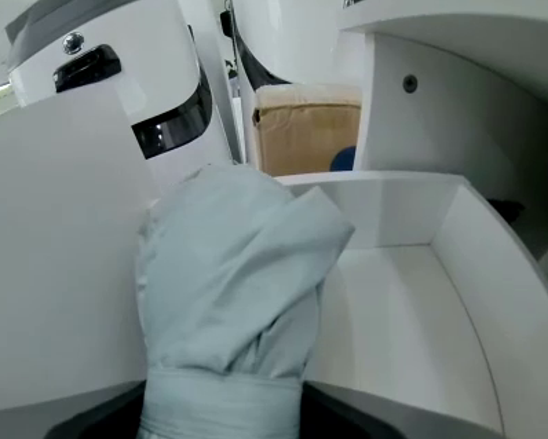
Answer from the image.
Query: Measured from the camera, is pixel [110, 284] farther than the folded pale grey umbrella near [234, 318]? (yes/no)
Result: yes
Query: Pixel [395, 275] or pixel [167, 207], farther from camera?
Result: pixel [395, 275]
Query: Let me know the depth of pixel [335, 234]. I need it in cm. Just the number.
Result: 9.9
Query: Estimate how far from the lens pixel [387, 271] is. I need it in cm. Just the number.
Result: 19.4
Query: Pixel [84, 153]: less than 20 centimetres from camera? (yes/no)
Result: yes
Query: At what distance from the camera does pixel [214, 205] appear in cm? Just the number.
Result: 9.4
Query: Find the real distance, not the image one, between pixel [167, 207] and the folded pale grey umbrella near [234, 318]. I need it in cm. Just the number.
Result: 6.6
